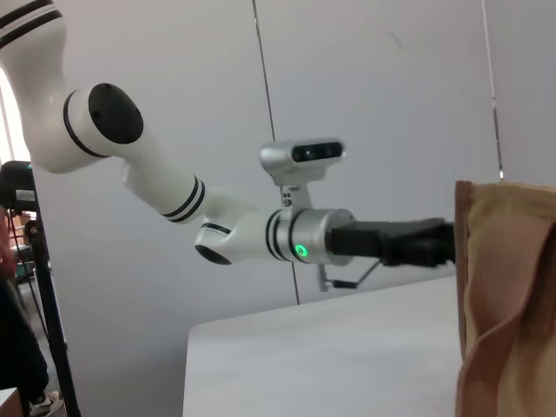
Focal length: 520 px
the point at (x=354, y=328) or the point at (x=274, y=294) nearer to camera
the point at (x=354, y=328)
Say how far the point at (x=354, y=328) is from the point at (x=17, y=172).
97.2 cm
Give the depth of the point at (x=427, y=373) relative to the camera.
55.7 cm
The point at (x=17, y=172) or the point at (x=426, y=73), which one's closer?
the point at (x=426, y=73)
distance camera the point at (x=82, y=347)
86.9 cm
The point at (x=220, y=175) is how far from the camera?
88.1 cm
